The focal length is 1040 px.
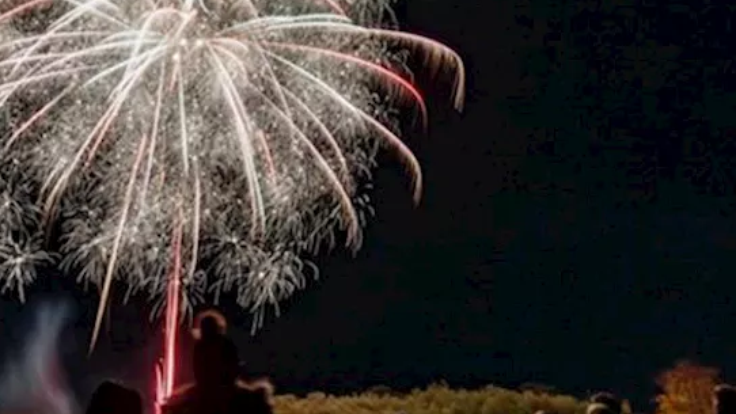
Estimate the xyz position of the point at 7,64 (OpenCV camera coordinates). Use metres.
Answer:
(-6.83, -2.71, 18.94)

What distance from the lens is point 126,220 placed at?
2157 cm

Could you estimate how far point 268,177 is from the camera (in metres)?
22.0

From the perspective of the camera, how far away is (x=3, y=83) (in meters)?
19.2

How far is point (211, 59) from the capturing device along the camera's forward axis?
20916 millimetres

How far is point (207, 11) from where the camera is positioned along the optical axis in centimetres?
2029

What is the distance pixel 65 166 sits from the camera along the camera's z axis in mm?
20546

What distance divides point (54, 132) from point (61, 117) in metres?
0.35

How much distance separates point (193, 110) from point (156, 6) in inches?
97.6

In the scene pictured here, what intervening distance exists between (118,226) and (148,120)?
91.6 inches

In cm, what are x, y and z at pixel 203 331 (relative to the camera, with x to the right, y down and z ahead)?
(-94, 71, 590)

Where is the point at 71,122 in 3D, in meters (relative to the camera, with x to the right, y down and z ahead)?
(-6.13, -1.74, 20.88)

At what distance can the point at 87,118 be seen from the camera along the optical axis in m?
20.9

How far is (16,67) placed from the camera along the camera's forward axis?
63.6ft

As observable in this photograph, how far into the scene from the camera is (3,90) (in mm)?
19171
